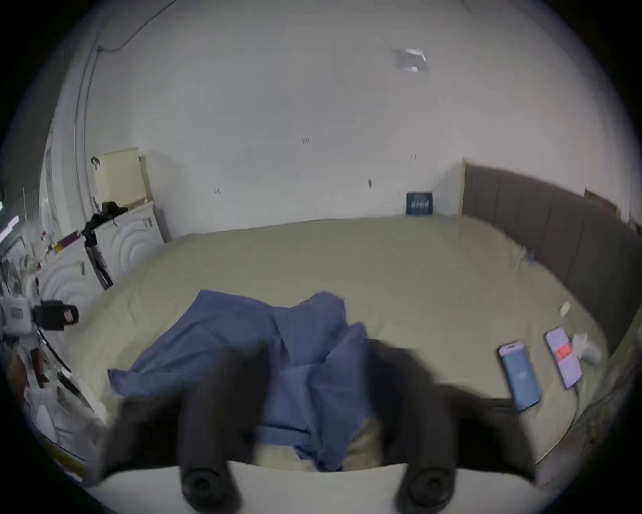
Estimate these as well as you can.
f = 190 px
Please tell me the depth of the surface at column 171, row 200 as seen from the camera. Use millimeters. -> 1160 millimeters
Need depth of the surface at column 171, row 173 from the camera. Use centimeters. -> 105.5 centimeters
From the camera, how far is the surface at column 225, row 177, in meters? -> 1.068 meters
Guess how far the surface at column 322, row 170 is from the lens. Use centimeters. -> 102.1 centimeters
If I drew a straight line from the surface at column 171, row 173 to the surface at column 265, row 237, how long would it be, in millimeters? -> 1017 millimeters
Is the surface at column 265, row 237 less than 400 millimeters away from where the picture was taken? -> no
